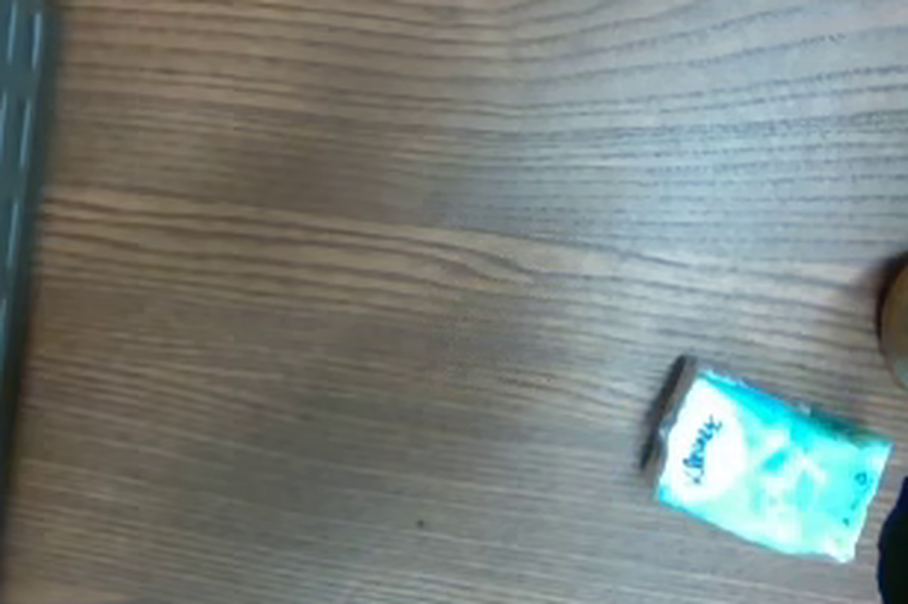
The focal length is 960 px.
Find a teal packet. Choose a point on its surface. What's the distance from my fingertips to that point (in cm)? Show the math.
Where the fingertips would meet: at (417, 512), depth: about 9.5 cm
Teal packet: at (761, 466), depth: about 34.3 cm
Ahead = object depth - fingertip depth = 34.3 - 9.5 = 24.8 cm
Right of the fingertips: about 12.1 cm
Down from the fingertips: about 7.2 cm
Straight-line distance = sqrt(ahead^2 + right^2 + down^2) = sqrt(24.8^2 + 12.1^2 + 7.2^2) = 28.5 cm
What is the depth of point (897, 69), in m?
0.37
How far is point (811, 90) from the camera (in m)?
0.37
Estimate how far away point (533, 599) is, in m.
0.38
